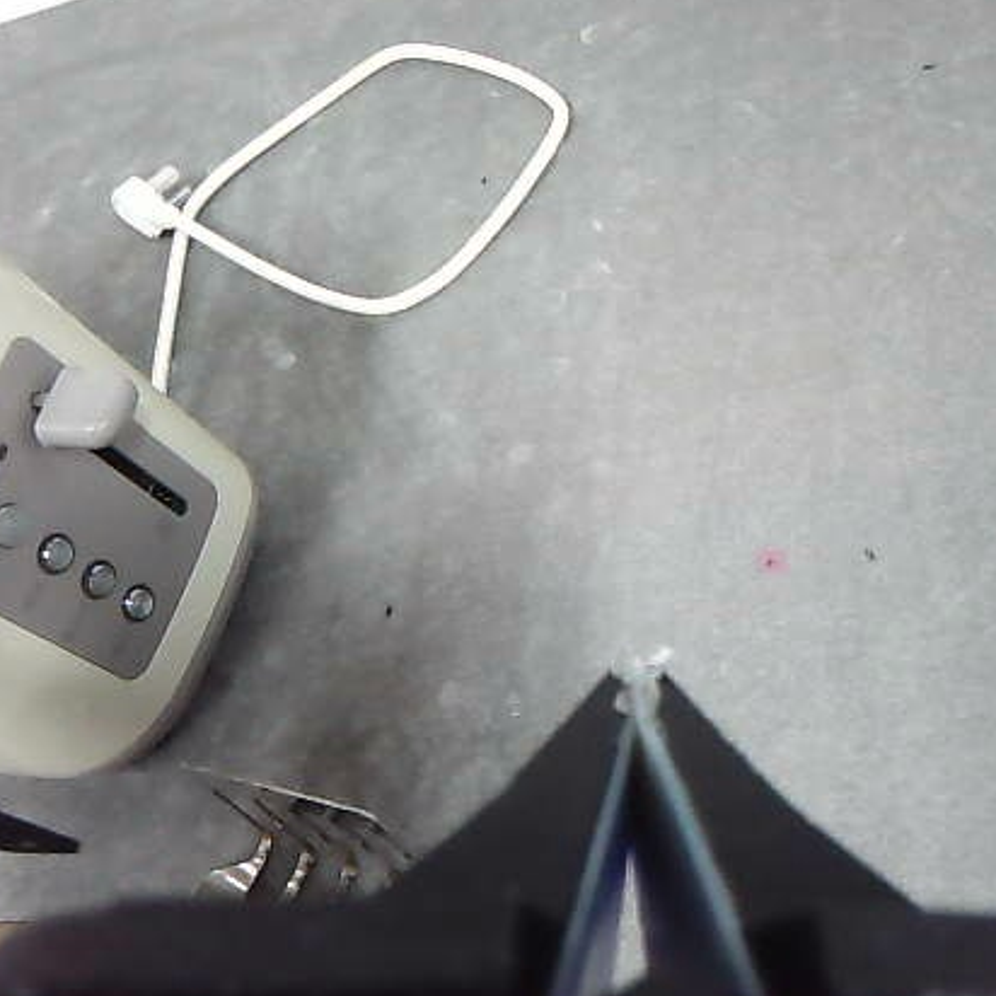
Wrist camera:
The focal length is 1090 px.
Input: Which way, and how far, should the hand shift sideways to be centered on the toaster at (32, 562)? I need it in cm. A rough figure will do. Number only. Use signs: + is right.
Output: -20
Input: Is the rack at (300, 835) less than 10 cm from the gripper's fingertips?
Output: nope
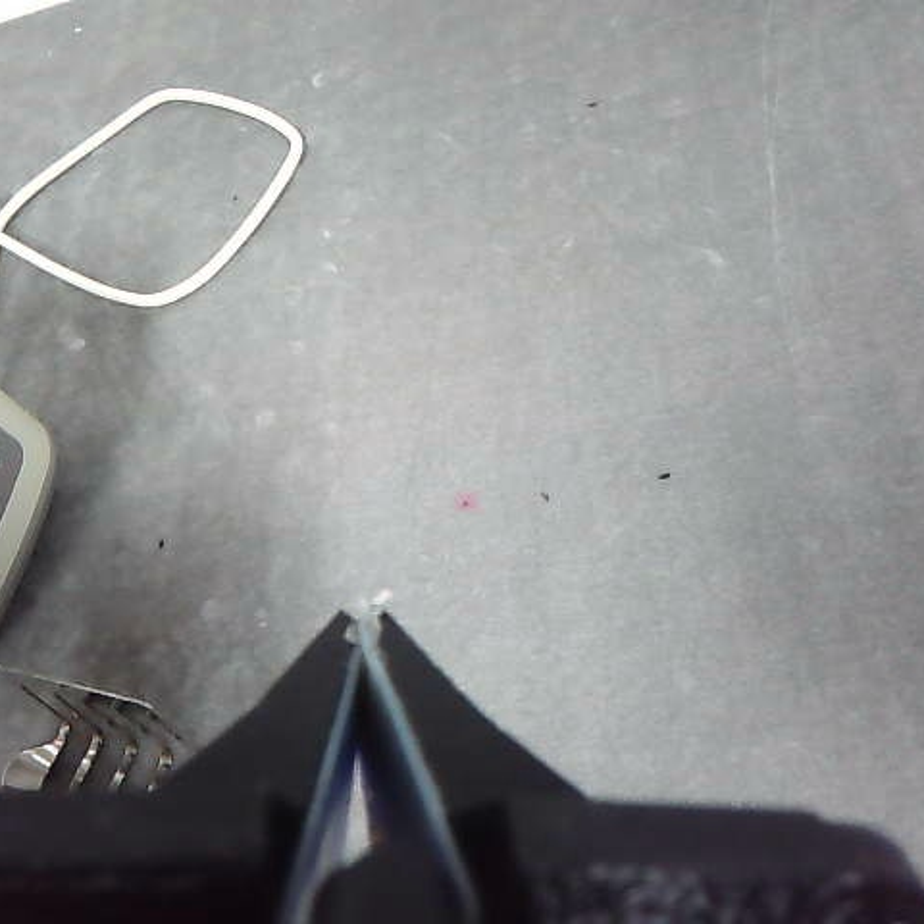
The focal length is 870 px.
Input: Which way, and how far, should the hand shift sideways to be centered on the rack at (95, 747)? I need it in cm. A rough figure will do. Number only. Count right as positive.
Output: -13
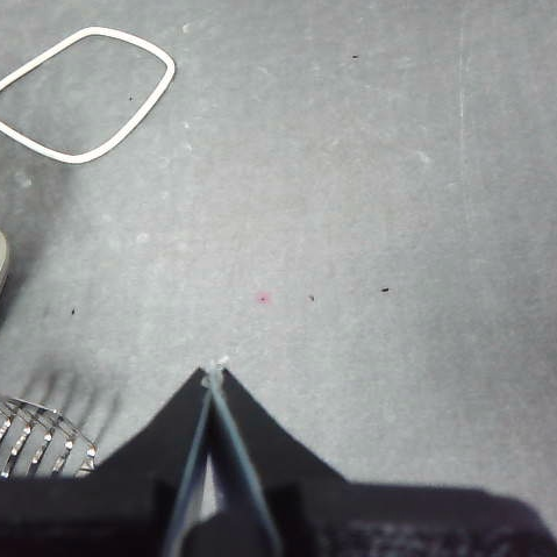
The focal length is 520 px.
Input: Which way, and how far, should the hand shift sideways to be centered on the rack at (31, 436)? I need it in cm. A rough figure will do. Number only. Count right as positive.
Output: -14
